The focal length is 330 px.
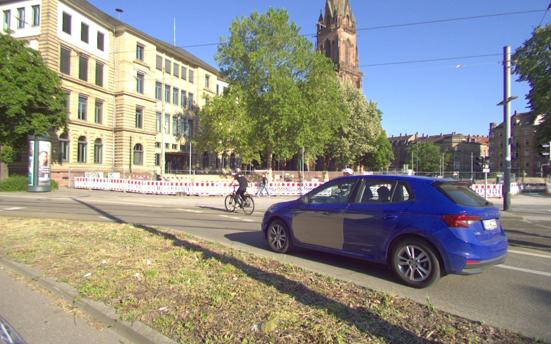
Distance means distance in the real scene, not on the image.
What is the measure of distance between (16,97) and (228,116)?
771 inches

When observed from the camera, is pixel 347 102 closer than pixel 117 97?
No

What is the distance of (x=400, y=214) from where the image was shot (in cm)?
439

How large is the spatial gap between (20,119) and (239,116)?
22.1 metres

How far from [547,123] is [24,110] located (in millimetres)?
55179

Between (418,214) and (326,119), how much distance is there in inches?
1406

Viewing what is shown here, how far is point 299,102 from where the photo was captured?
35048 millimetres

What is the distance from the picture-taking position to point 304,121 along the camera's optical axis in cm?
3458

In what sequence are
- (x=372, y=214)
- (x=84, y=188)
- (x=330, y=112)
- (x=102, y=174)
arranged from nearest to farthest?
(x=372, y=214)
(x=84, y=188)
(x=102, y=174)
(x=330, y=112)

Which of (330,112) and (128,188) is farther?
(330,112)

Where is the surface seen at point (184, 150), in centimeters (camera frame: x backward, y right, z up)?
(-5148, -1462, 334)

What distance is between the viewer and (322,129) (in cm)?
3835

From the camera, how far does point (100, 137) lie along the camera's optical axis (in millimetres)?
38546

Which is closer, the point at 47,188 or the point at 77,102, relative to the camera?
the point at 47,188

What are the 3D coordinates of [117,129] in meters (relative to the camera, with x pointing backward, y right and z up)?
(-39.63, -19.68, 5.12)

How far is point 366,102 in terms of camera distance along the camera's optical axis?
47964 millimetres

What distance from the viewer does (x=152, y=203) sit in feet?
61.0

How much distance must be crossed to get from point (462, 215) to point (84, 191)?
1224 inches

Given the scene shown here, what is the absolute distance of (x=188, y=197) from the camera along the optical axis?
81.0 feet

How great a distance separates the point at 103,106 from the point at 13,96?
17323 mm

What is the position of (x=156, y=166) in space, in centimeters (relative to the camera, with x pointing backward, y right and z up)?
(-4599, -1712, 71)

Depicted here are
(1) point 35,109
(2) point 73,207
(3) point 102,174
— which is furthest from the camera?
(3) point 102,174

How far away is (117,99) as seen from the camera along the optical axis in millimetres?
40222
